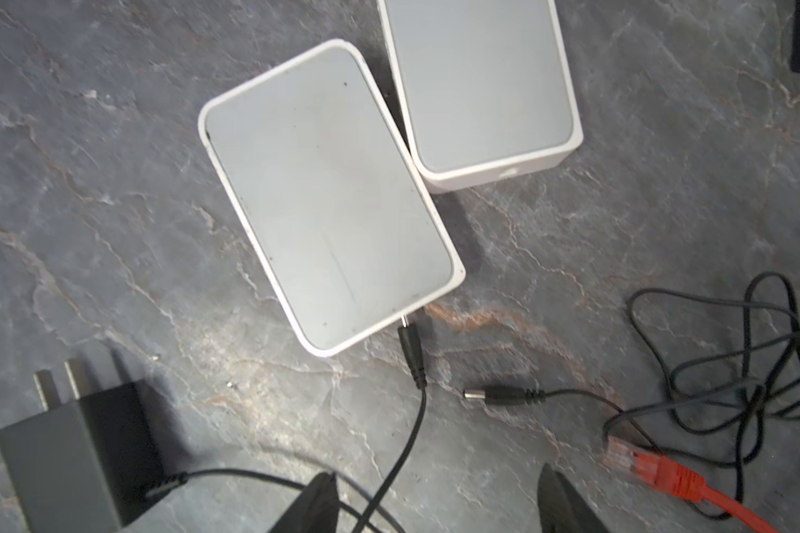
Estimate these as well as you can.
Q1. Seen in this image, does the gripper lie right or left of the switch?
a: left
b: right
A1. b

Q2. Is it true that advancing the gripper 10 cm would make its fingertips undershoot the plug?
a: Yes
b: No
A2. b

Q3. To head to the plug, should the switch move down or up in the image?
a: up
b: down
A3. b

